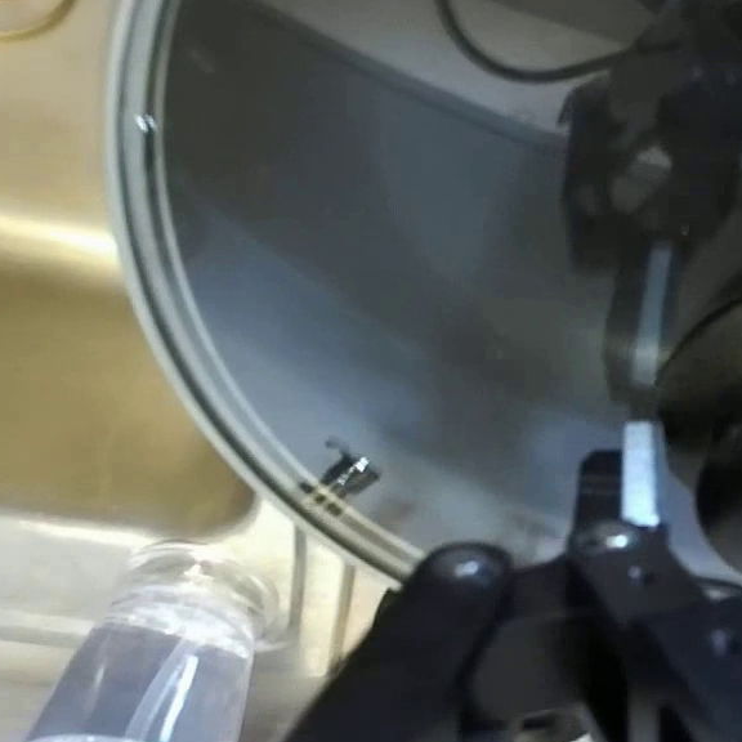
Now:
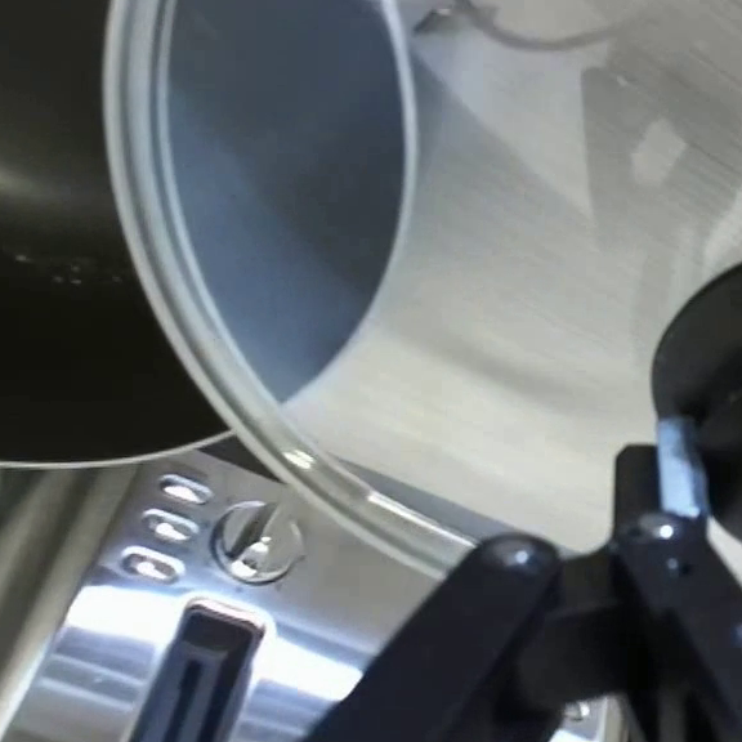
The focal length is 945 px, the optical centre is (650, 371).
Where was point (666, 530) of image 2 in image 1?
on the gripper
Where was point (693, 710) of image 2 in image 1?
on the gripper
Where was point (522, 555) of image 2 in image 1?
on the gripper
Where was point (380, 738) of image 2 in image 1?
on the gripper
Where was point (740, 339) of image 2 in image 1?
moved
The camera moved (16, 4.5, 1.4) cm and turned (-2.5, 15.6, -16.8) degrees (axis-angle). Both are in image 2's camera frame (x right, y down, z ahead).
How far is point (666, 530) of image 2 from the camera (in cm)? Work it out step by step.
Match in image 1: it moves with the camera, so can't triangulate
Depth ≈ 12.5 cm
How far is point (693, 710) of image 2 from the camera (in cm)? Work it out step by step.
Match in image 1: it moves with the camera, so can't triangulate
Depth ≈ 9.9 cm
